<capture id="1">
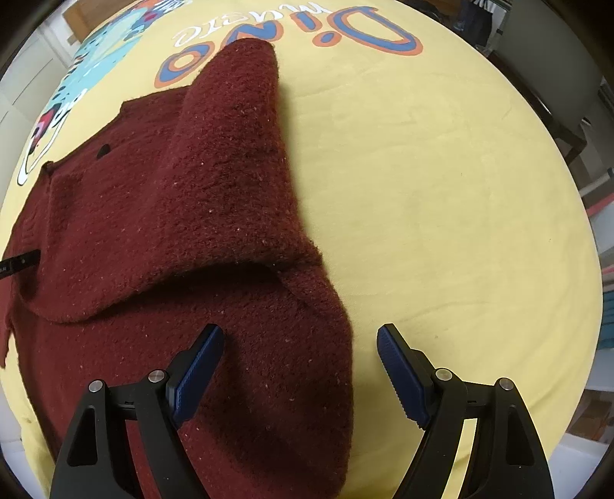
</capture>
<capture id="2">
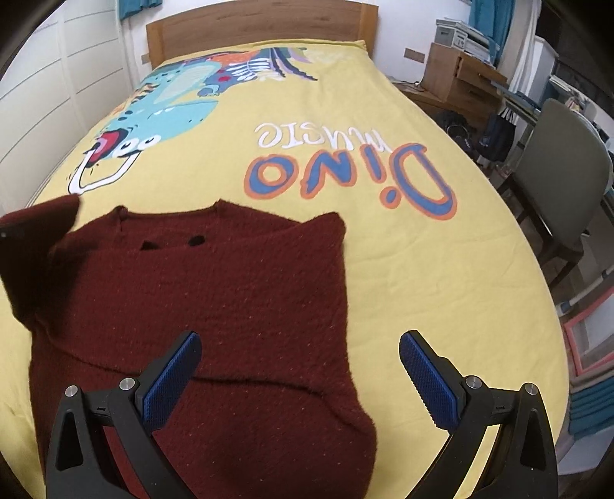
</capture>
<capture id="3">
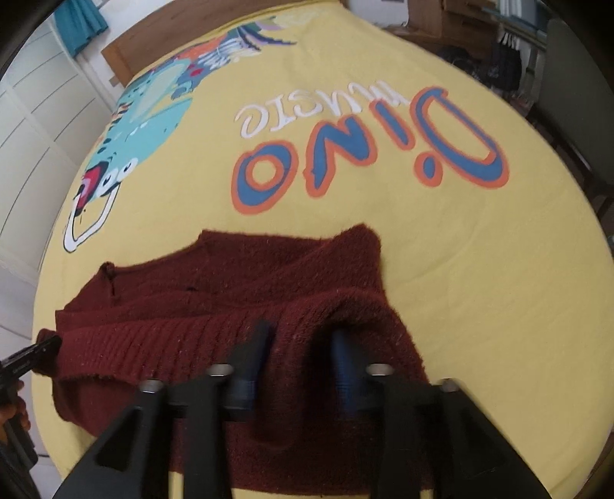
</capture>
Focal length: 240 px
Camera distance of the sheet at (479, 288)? Roughly 15.5 centimetres from the viewpoint.
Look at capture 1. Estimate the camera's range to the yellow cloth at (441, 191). Approximately 13.7 centimetres.
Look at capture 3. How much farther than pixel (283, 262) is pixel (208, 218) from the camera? I'd say 5.6 centimetres.
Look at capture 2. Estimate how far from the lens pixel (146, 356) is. I'd estimate 18.5 centimetres.
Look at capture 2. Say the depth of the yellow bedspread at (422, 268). Depth: 25.9 centimetres.
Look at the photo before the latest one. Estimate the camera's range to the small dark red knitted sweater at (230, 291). About 22.5 centimetres from the camera.
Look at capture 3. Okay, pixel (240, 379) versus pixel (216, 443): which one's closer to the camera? Pixel (216, 443) is nearer.
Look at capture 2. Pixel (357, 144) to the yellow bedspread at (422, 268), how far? Approximately 28.2 centimetres.
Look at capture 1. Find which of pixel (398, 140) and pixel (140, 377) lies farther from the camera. Pixel (398, 140).
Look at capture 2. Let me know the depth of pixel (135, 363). It's 18.0 centimetres away.
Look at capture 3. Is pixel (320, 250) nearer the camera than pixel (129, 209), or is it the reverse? Pixel (320, 250), it seems.
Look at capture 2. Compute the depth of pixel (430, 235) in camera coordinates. 28.7 centimetres from the camera.
